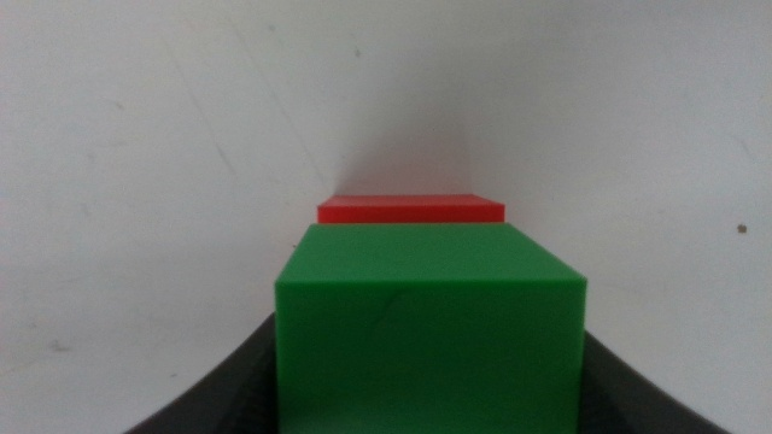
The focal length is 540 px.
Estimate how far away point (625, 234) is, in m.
0.198
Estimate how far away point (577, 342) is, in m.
0.098
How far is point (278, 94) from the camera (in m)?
0.186
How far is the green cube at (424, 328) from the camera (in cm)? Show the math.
True span: about 5.5 cm
Endpoints: (276, 328), (583, 328)
Span in the image = 583 - 276 = 307 px
Depth = focal length * true span / span in the image = 540 * 5.5 / 307 = 9.7 cm
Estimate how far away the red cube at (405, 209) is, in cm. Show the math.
True span: about 6.2 cm
Endpoints: (317, 209), (504, 209)
Span in the image = 504 - 317 = 187 px
Depth = focal length * true span / span in the image = 540 * 6.2 / 187 = 17.9 cm
